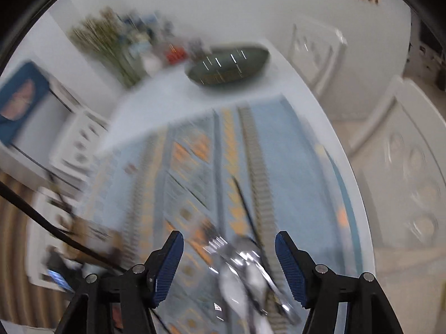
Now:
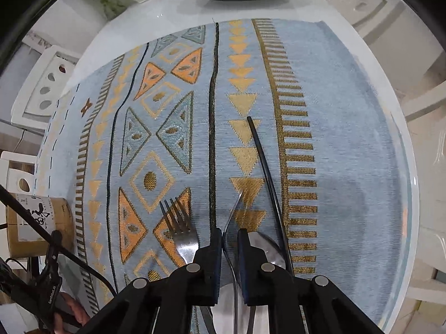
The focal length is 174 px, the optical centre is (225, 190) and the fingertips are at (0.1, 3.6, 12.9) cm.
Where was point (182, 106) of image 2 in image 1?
[200, 173]
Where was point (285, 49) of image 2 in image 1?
[257, 129]
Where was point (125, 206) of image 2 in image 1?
[172, 230]
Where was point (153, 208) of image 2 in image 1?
[190, 229]
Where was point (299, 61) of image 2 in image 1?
[264, 137]
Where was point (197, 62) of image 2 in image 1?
[206, 145]
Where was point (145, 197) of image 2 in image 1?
[185, 224]
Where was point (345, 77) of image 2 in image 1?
[294, 140]
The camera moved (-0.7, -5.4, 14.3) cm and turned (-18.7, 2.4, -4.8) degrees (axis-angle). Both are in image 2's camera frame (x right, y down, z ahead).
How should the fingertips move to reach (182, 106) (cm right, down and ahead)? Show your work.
Match in image 1: (200, 173)
Lens distortion: too large to triangulate
Depth ≈ 16.7 cm
Right of the camera ≈ -4.6 cm
Down from the camera ≈ -9.0 cm
Offset = (right, down, depth) - fingertips = (-4.6, -9.0, 16.7) - (0.1, 3.6, 12.9) = (-4.7, -12.6, 3.8) cm
Between the fingers? no
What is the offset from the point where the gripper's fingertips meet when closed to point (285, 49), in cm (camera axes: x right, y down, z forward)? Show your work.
Match in image 1: (257, 129)
Lens distortion: too large to triangulate
Depth ≈ 15.8 cm
Right of the camera ≈ 7.7 cm
Down from the camera ≈ -18.1 cm
Offset = (right, down, depth) - fingertips = (7.7, -18.1, 15.8) - (0.1, 3.6, 12.9) = (7.6, -21.7, 2.9) cm
Between the fingers? no
